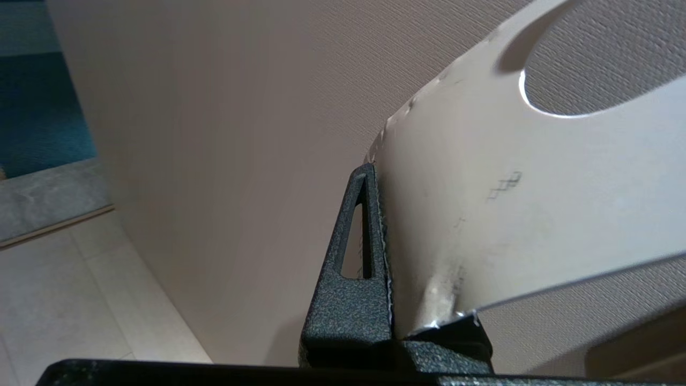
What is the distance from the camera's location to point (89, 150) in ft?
4.04

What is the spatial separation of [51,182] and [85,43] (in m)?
0.77

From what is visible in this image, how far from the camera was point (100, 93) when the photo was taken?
23.90 inches

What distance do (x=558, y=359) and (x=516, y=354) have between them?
21 millimetres

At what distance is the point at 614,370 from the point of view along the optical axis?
14.8cm

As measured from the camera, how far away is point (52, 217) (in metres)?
1.02

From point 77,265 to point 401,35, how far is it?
1.14 metres

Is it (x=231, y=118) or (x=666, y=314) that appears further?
(x=231, y=118)

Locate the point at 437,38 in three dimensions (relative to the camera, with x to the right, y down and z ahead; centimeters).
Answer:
(3.9, -6.4, 14.4)

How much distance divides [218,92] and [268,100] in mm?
75

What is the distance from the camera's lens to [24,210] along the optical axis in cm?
101.1

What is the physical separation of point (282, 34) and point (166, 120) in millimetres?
273

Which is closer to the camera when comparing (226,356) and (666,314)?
(666,314)

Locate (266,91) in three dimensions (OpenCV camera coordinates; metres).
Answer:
(-0.055, -0.072, 0.247)

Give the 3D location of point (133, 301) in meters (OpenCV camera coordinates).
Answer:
(-0.568, 0.293, 0.932)

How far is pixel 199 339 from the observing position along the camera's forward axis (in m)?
0.85

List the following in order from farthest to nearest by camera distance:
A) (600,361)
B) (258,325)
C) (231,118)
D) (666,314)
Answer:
(258,325)
(231,118)
(600,361)
(666,314)

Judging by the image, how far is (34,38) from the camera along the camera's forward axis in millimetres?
1581

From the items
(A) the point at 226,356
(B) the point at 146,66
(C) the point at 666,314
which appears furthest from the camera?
(A) the point at 226,356

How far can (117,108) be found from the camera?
56.3cm

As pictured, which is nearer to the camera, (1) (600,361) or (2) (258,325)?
(1) (600,361)

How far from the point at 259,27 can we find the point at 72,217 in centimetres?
112.9

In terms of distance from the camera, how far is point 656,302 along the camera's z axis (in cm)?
12.4
